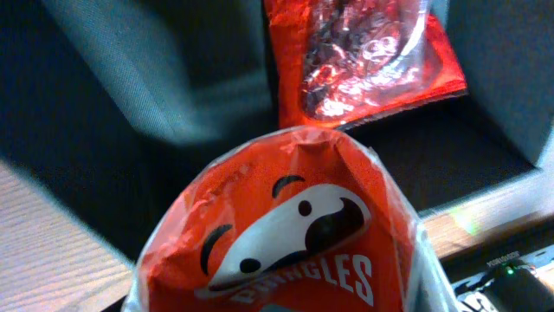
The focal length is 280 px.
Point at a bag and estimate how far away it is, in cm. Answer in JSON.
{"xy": [366, 61], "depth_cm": 11.4}
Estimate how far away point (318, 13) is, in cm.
11.1
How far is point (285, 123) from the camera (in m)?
0.15
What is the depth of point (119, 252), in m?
0.10
